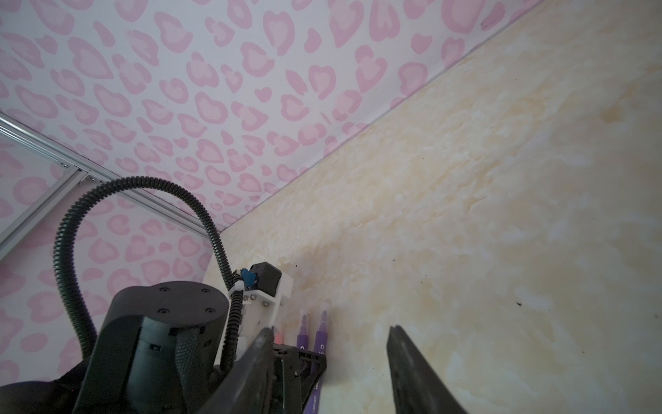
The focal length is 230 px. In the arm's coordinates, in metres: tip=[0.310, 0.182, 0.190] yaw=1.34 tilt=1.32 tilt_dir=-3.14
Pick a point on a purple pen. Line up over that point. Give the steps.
Purple pen: at (320, 337)
Spot straight below the gripper: (471, 391)
Offset right in the image ≈ -0.162 m
Offset up in the image ≈ 0.069 m
Image right, in the arm's axes = (cos(yaw), sin(yaw)) = (cos(1.34), sin(1.34)) = (0.229, 0.973)
Image up, in the arm's axes = (-sin(yaw), cos(yaw)) = (-0.973, 0.229)
Move = offset right · image right + offset up · image up = -0.162 · (0.229, 0.973) + 0.069 · (-0.973, 0.229) = (-0.104, -0.142) m
Goal = tip + move = (0.310, 0.182) + (-0.104, -0.142) = (0.206, 0.040) m
Distance to move = √((-0.104)² + (-0.142)²) = 0.176 m
Lined up to begin with (within 0.02 m)? 0.176 ≥ 0.02, so no
